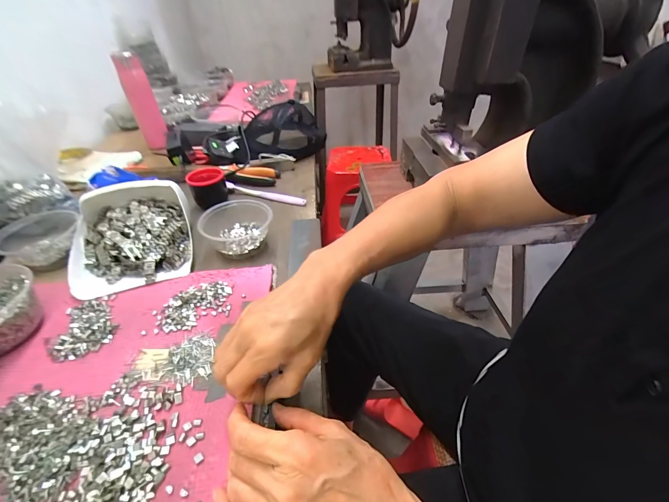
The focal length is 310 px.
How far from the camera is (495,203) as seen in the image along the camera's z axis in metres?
0.311

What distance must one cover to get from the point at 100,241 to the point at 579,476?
57.7cm

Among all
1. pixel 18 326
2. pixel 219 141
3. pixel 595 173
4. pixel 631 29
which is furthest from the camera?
pixel 219 141

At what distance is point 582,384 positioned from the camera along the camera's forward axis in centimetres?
22.2

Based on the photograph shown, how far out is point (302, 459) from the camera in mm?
200

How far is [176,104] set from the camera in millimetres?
953

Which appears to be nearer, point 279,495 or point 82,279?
point 279,495

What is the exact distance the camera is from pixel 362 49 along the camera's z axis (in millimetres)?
1622

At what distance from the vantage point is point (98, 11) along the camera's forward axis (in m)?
0.874

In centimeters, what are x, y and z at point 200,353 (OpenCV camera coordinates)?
(-14.3, 11.0, 33.5)

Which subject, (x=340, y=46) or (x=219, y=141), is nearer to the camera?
(x=219, y=141)

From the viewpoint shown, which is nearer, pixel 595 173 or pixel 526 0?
pixel 595 173

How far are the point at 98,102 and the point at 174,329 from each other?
3.734ft

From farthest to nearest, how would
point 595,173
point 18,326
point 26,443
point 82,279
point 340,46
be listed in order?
point 340,46
point 82,279
point 18,326
point 26,443
point 595,173

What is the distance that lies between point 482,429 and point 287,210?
1.428 ft

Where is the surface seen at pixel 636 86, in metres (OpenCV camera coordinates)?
(0.204, -0.111, 0.210)

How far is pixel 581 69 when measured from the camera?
569 mm

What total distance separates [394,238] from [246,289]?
0.685 feet

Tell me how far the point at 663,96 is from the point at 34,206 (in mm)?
761

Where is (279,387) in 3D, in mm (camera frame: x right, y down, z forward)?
(-46, 113, 259)

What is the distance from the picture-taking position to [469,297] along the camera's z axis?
1165mm

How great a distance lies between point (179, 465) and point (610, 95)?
1.439 feet

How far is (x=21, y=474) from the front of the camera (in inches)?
9.87
